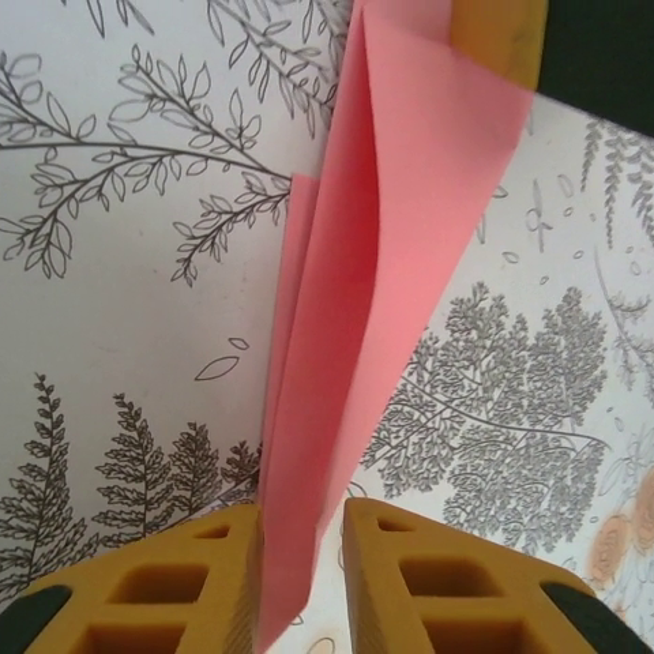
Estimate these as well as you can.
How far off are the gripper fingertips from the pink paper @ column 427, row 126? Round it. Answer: The gap is 4 inches.
